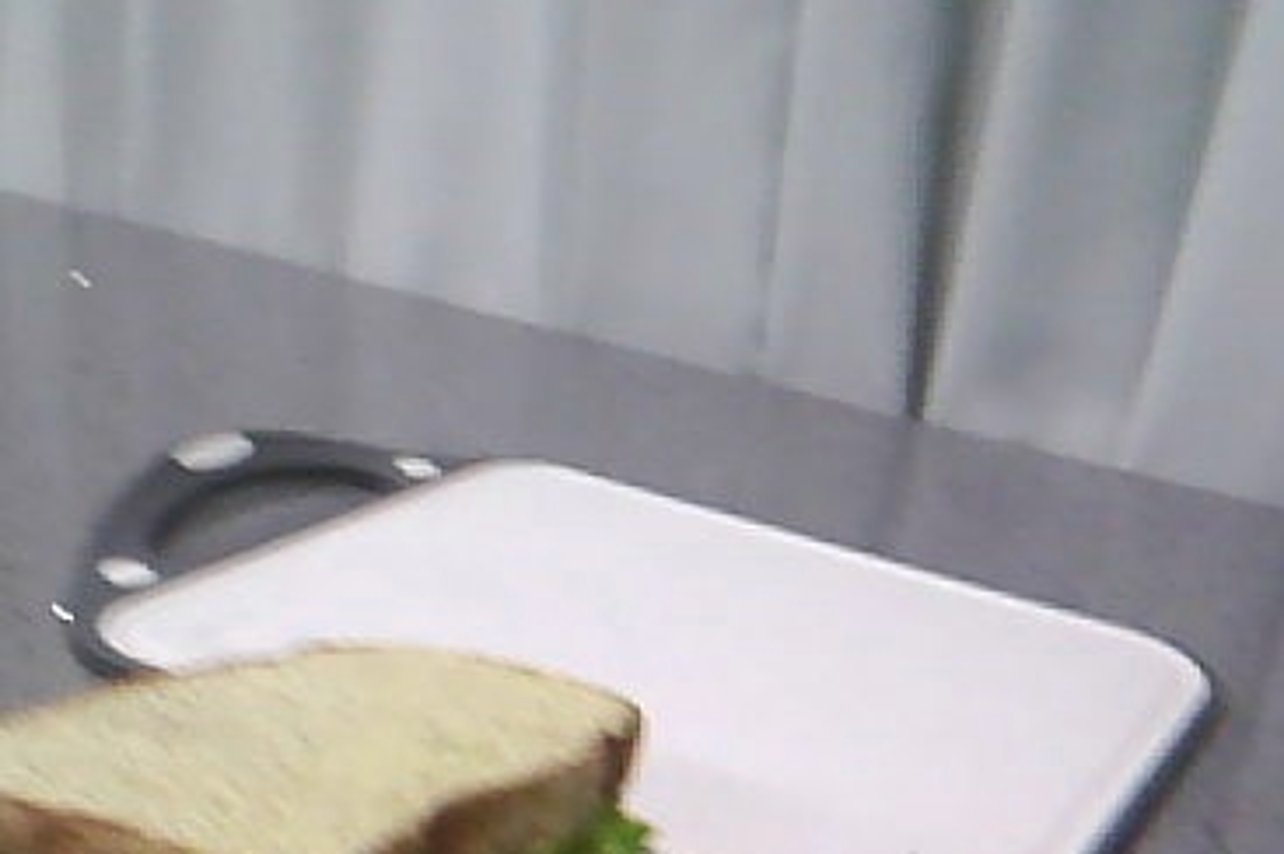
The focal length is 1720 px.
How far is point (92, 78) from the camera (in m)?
1.019
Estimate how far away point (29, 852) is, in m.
0.311
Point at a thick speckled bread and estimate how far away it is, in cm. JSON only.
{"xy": [264, 813], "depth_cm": 31.6}
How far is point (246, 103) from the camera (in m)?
0.977
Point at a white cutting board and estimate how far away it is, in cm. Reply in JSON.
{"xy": [893, 754], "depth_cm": 50.6}
